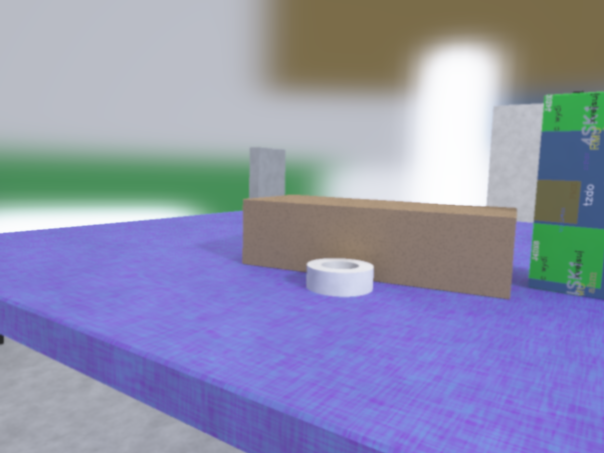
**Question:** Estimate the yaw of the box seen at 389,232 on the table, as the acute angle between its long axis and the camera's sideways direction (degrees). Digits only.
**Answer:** 26

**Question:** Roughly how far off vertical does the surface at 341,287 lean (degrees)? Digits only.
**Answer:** 0

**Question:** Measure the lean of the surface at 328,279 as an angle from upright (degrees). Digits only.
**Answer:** 0

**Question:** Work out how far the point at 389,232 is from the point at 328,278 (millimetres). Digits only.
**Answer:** 75

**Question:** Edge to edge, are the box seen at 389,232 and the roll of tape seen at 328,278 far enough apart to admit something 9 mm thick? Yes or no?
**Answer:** No.

